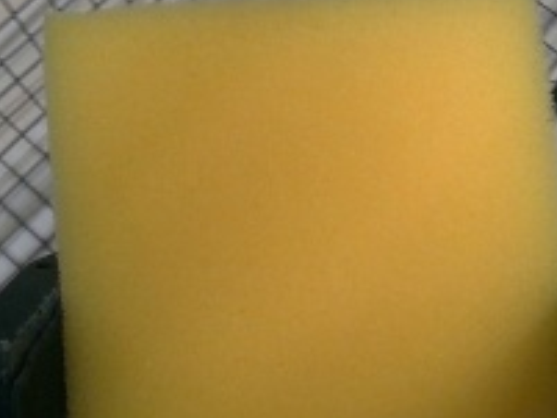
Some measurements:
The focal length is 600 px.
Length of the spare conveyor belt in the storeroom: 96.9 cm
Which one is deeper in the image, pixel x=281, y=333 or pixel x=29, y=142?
Pixel x=29, y=142.
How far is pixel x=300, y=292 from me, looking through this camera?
About 7.8 centimetres.
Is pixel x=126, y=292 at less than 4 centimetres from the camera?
No.
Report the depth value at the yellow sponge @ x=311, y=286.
About 7.8 centimetres.
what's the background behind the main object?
pale surface with a dark criss-cross grid
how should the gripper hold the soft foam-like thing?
light grip, it squashes easily
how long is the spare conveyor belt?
96.9 cm
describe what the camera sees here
A big yellow foam block or sponge fills most of the frame, with a pale, dark-gridded background behind it and a dark object at the lower left.
